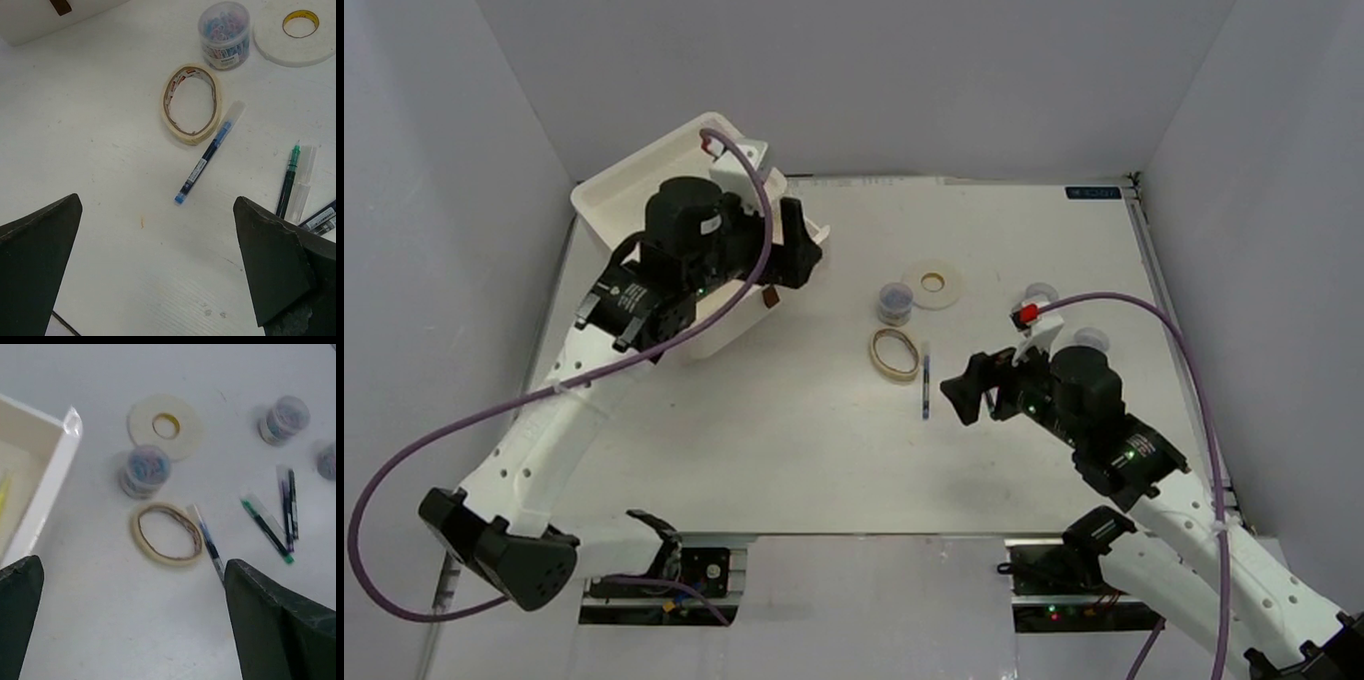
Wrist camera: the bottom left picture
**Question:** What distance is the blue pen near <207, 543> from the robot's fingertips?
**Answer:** 37.1 centimetres

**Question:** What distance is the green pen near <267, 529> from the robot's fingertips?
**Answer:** 42.7 centimetres

